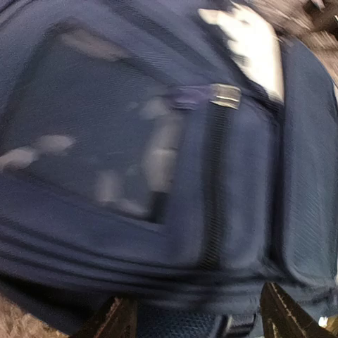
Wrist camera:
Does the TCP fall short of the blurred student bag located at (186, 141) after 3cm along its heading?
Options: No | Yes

Yes

